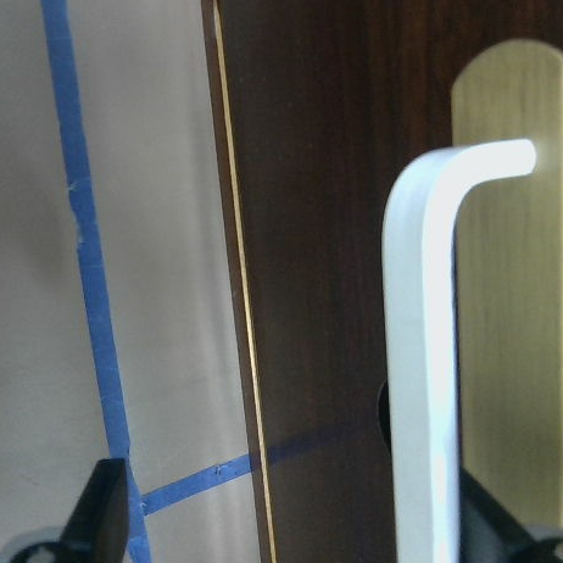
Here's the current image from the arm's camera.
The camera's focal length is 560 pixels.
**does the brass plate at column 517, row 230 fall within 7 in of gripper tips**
Yep

